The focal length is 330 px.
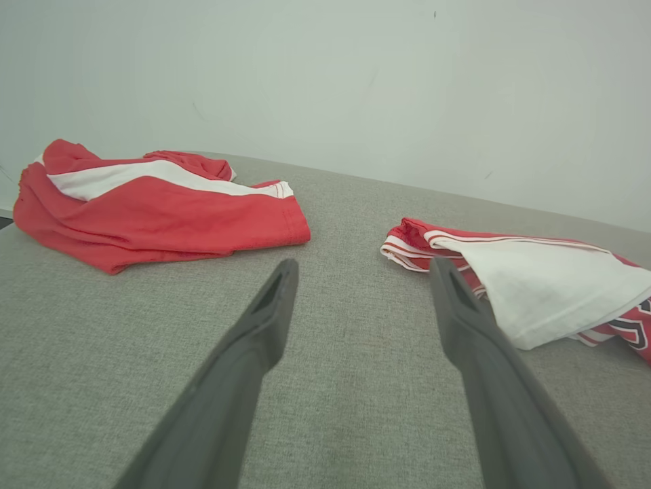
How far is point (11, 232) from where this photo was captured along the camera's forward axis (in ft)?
1.004

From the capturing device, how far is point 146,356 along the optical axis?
0.210m

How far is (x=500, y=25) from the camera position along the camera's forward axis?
20.92 inches

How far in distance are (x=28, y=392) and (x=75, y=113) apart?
693mm

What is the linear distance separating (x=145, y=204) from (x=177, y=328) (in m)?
0.120

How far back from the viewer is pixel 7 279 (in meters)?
0.255

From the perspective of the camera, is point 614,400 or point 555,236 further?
point 555,236

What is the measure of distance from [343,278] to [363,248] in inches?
1.91

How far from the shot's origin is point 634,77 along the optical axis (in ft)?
1.743

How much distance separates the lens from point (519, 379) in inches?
2.30

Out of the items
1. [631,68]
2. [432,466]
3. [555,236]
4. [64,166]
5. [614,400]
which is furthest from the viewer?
[631,68]

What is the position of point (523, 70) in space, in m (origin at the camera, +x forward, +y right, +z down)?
(0.556, 0.355, -0.314)

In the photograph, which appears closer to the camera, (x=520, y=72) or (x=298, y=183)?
(x=298, y=183)

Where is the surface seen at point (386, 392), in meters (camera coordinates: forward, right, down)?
(0.199, 0.039, 0.094)

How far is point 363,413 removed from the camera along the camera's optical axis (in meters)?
0.189

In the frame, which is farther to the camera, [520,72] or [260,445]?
[520,72]

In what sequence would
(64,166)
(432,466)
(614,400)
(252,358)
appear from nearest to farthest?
(252,358), (432,466), (614,400), (64,166)

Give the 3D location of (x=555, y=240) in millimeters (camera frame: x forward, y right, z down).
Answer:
(256, 196, -4)

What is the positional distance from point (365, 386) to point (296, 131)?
0.558 metres

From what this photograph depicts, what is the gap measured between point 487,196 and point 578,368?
0.514 metres

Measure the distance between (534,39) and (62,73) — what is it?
866 mm

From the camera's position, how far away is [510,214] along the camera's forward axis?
0.440 m

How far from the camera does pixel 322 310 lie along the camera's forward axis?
0.245m
